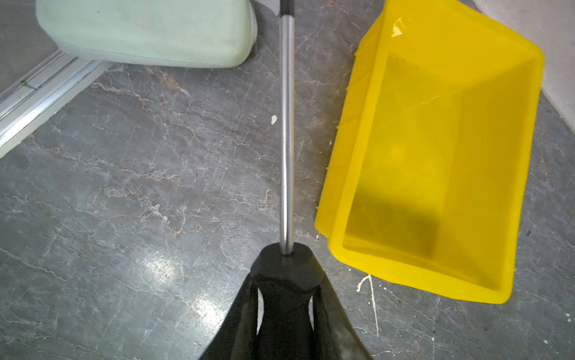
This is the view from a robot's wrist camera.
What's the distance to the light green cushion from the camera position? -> approximately 0.184 meters
